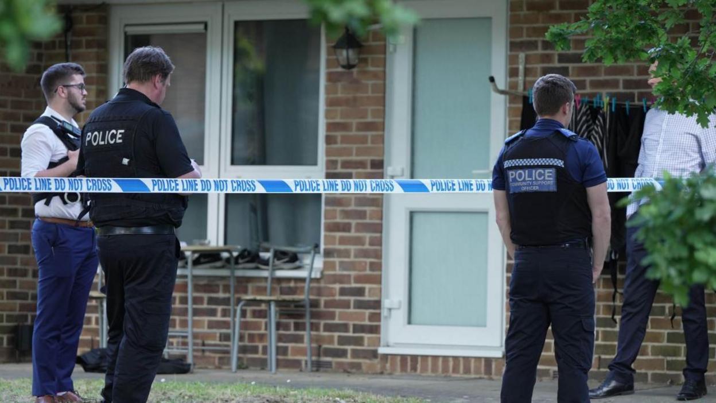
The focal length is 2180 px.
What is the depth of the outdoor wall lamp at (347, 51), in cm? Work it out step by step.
Edges: (358, 37), (339, 65)
Actual size ≈ 25.4 cm
Apparent size = √((358 − 339)² + (65 − 37)²) = 34 px
Distance = focal length × actual size ÷ apparent size = 2180 × 25.4 ÷ 34 = 1628.6 cm
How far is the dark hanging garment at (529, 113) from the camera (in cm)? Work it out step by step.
Edges: (527, 96), (524, 129)
Actual size ≈ 23.9 cm
Apparent size = √((527 − 524)² + (129 − 96)²) = 33 px
Distance = focal length × actual size ÷ apparent size = 2180 × 23.9 ÷ 33 = 1578.8 cm
